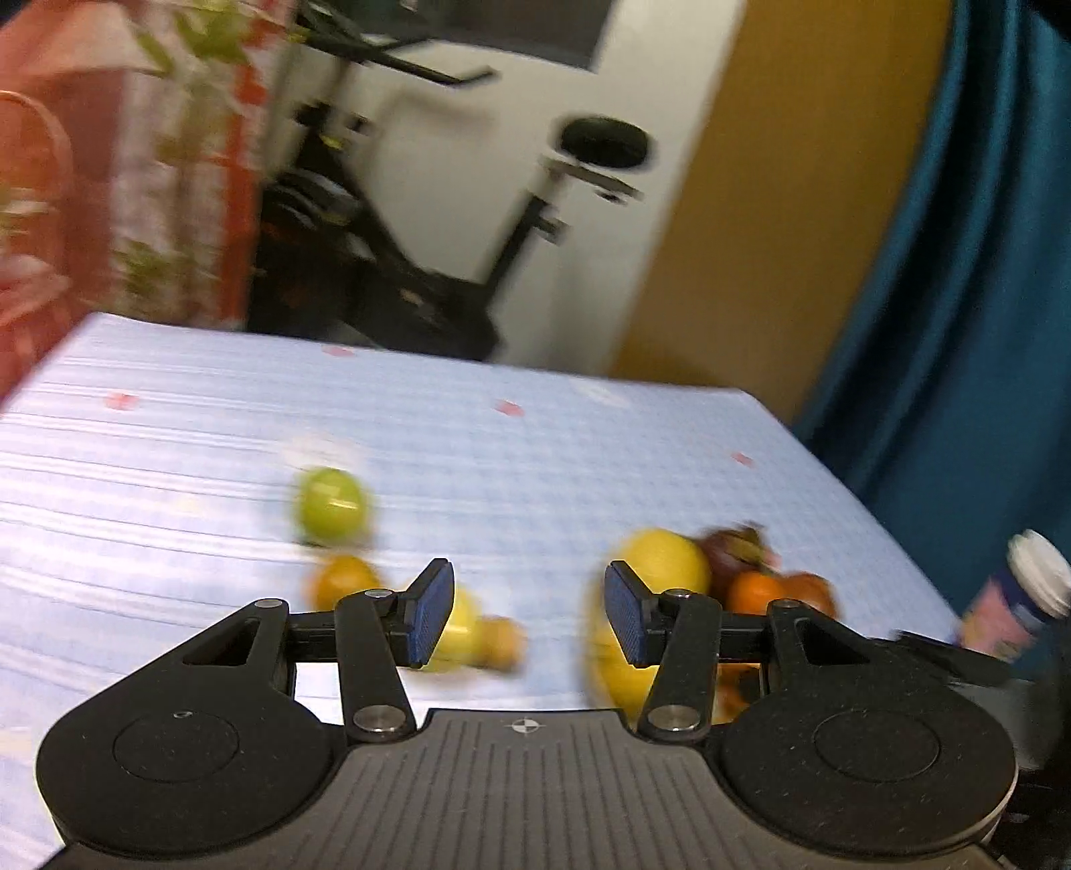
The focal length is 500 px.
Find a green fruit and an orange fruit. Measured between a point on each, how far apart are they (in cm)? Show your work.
Green fruit: pixel (333, 502), depth ≈ 25.6 cm
Orange fruit: pixel (753, 590), depth ≈ 25.7 cm
Gap across the image ≈ 23.9 cm
Depth gap = 25.7 − 25.6 = 0.1 cm
Straight-line distance = √(gap across the image² + depth gap²) = √(23.9² + 0.1²) = 23.9 cm
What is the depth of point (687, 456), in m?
0.488
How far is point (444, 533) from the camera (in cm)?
31.5
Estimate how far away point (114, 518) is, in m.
0.228
